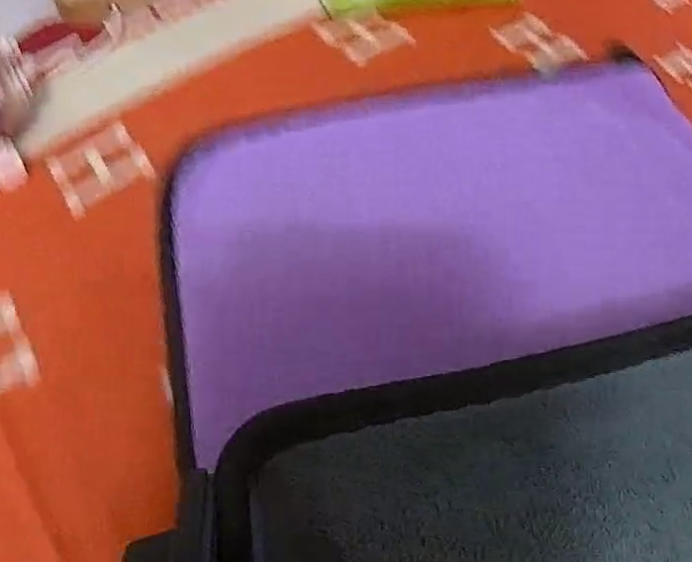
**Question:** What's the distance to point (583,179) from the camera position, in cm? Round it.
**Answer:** 27 cm

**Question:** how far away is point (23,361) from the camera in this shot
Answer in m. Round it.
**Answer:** 0.22 m

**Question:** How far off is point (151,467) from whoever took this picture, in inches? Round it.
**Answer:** 8 in

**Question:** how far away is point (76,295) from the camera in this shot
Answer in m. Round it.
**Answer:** 0.24 m

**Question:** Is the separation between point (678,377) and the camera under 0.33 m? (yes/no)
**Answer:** Yes

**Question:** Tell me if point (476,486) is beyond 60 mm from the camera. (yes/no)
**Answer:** Yes

